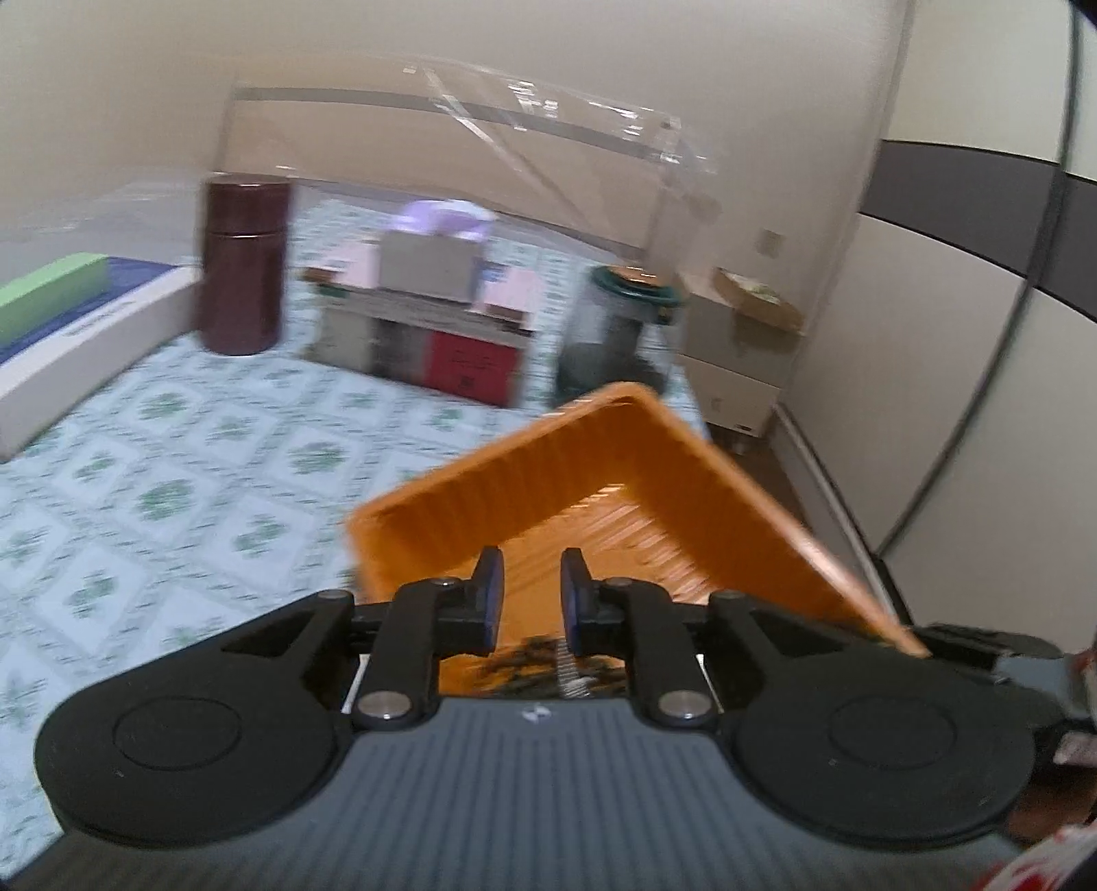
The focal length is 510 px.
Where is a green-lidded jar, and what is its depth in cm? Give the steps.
Position in the image: (622, 329)
Edge pixels: (565, 329), (676, 349)
Apparent size = √((676 - 565)² + (349 - 329)²) = 113 px
Actual size ≈ 11.2 cm
Distance from the camera = focal length · actual size / apparent size = 510 · 11.2 / 113 = 50.5 cm
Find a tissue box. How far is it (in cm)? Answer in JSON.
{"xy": [439, 267], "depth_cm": 44.4}
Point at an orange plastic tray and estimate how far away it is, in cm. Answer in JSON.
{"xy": [611, 474], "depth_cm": 35.0}
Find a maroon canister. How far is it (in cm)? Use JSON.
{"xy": [245, 208], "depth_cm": 42.7}
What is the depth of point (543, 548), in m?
0.33
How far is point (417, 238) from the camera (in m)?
0.43
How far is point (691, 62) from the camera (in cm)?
129.4
